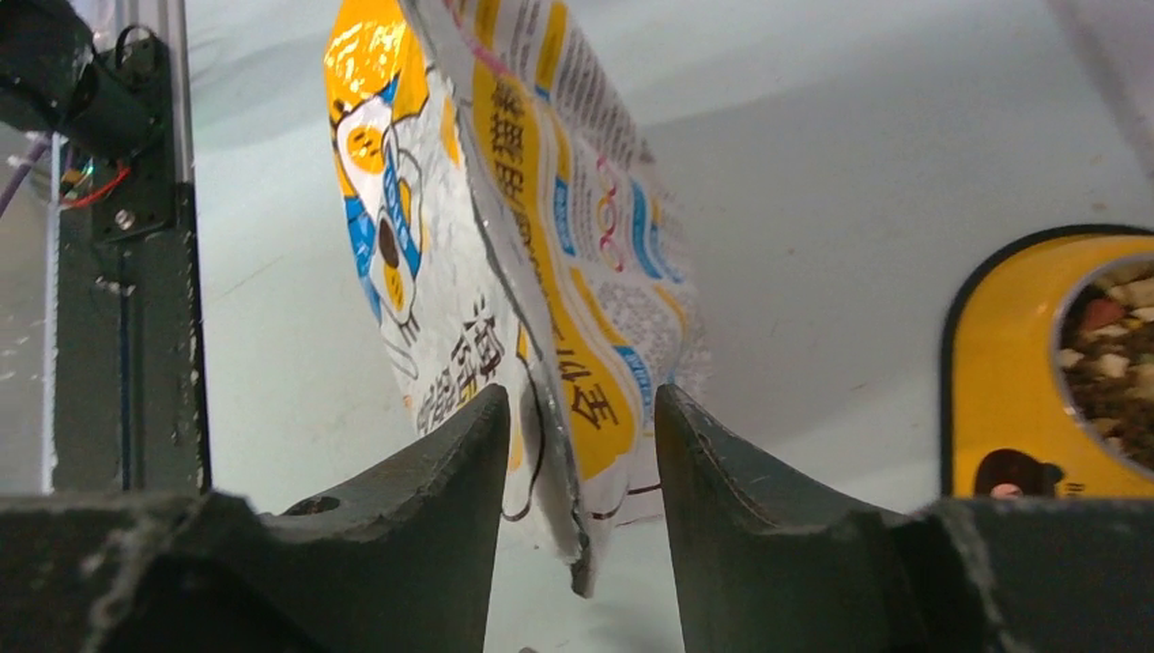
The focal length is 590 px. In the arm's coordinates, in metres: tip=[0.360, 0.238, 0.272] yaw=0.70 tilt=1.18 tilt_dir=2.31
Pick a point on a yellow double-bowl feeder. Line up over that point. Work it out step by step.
Yellow double-bowl feeder: pixel (1028, 448)
Where the gripper would land: (588, 411)
Offset right in the image: about 0.235 m
Offset up in the image: about 0.003 m
Image right, in the arm's axes = (cos(yaw), sin(yaw)) = (cos(0.70), sin(0.70)) = (0.765, 0.644)
Image up, in the arm's axes = (-sin(yaw), cos(yaw)) = (-0.644, 0.765)
Move = offset right * image right + offset up * image up = 0.235 * (0.765, 0.644) + 0.003 * (-0.644, 0.765) = (0.178, 0.154) m
Target = tip + move = (0.360, 0.238) + (0.178, 0.154) = (0.538, 0.392) m
Distance to move = sqrt(0.178^2 + 0.154^2) = 0.235 m
Lined up before the move (within 0.02 m)? 0.235 >= 0.02, so no
